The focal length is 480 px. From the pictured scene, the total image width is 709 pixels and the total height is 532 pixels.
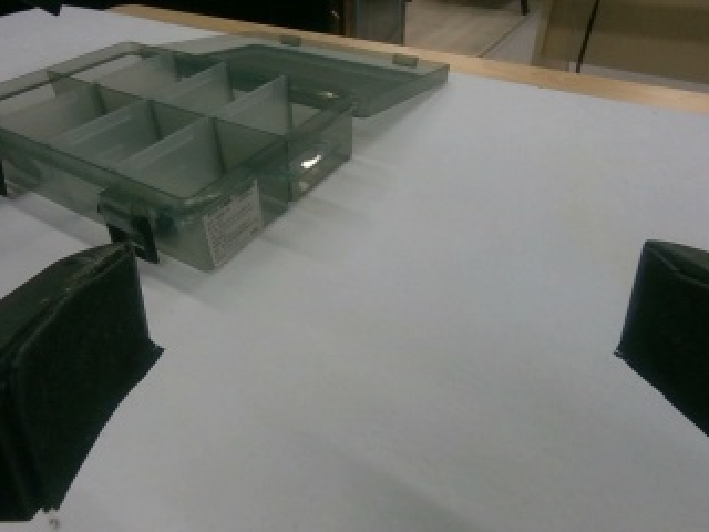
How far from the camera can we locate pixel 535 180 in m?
0.273

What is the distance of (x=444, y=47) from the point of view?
8.331 feet

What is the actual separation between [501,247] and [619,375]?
7.8 centimetres

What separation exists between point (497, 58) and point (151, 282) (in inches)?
99.95

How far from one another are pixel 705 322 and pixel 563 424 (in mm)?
99

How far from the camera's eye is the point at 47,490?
0.062 meters

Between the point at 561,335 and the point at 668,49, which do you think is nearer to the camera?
the point at 561,335

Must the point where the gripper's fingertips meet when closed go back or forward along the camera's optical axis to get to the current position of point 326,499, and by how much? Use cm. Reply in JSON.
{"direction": "forward", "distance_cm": 3.1}

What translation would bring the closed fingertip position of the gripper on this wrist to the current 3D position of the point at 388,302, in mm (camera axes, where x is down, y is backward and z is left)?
(9, -92, -7)

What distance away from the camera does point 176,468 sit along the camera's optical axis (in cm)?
15.1

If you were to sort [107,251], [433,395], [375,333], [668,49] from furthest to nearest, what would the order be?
[668,49] > [375,333] > [433,395] > [107,251]

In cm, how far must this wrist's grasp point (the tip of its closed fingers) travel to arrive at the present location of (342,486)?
7.0

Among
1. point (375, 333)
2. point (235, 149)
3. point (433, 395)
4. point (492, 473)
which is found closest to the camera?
point (492, 473)

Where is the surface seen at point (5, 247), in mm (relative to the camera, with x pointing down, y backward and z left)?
(-9, -237, 174)

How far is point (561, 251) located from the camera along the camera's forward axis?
0.227 metres

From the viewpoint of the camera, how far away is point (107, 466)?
0.152 m

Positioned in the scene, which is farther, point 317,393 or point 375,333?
point 375,333

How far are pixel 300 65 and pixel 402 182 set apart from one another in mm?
201

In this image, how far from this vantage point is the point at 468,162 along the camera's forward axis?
28.9cm

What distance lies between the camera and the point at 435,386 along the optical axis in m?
0.172

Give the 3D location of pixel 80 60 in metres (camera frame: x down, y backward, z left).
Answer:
(-0.139, -0.322, 0.185)

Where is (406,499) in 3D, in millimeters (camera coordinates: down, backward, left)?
(69, -143, -15)

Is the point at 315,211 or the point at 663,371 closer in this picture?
the point at 663,371

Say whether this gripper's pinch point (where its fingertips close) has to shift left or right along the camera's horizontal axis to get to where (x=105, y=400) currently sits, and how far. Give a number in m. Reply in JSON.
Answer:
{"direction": "left", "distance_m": 0.047}

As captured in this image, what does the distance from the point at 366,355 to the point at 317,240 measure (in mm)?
74

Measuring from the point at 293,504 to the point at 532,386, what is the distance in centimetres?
9.1

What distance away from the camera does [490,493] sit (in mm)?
143
